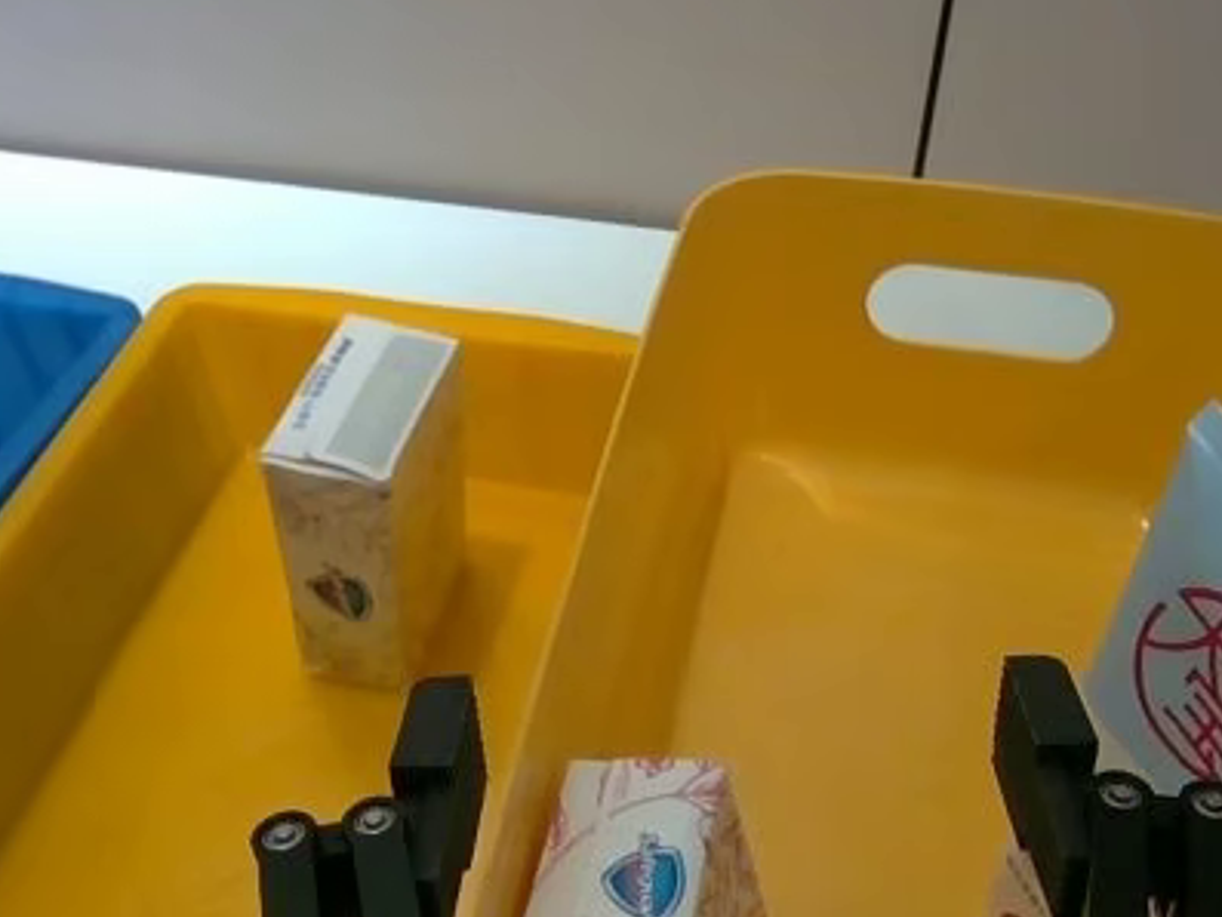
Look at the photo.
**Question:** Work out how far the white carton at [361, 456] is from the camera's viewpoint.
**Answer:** 315 mm

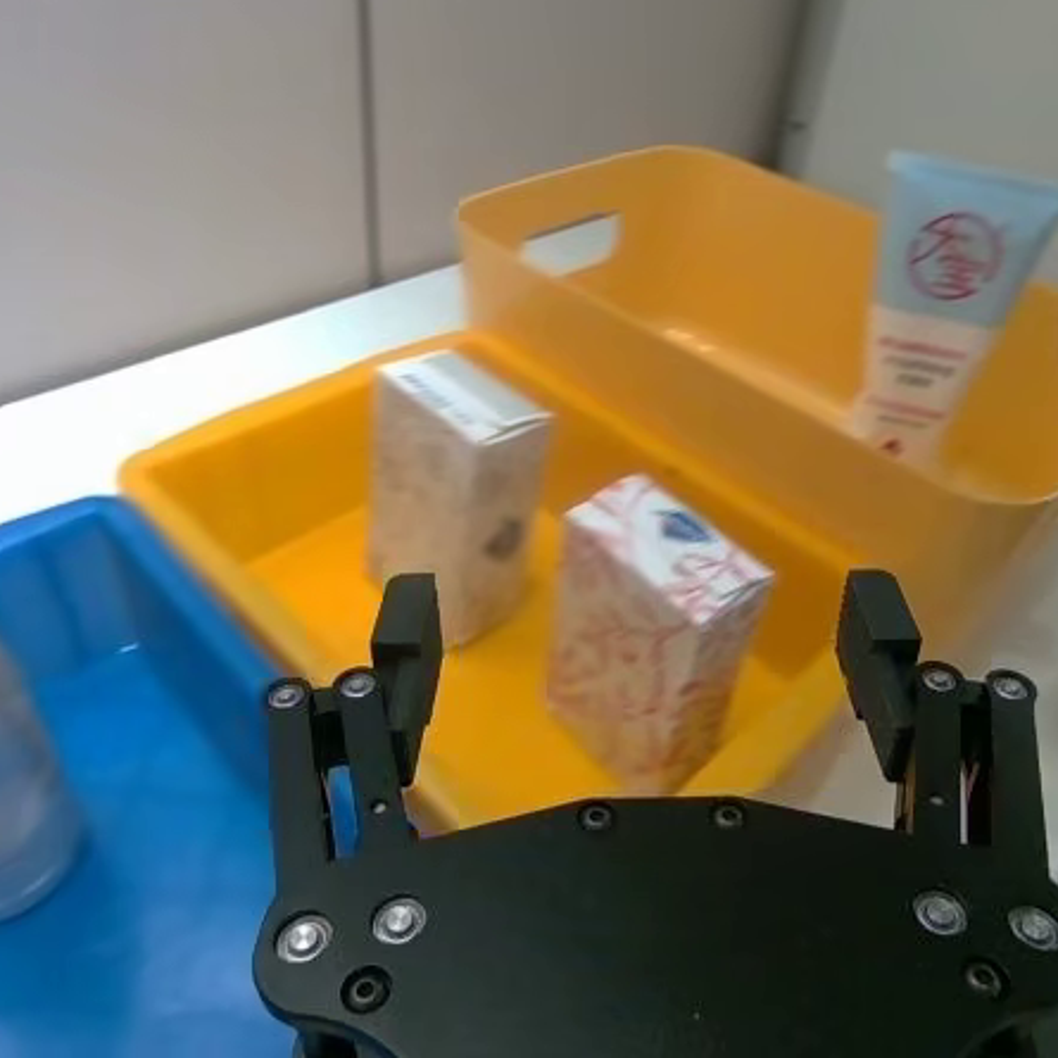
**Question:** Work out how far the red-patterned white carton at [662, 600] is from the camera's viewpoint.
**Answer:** 276 mm

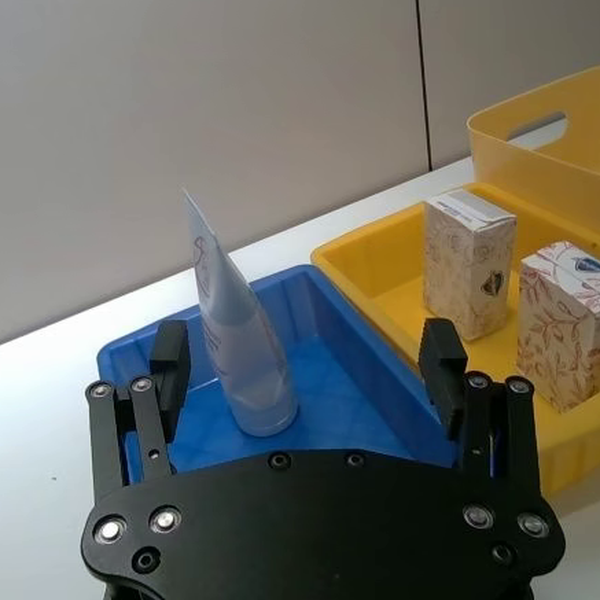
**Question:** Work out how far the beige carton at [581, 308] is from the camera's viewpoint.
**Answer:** 288 mm

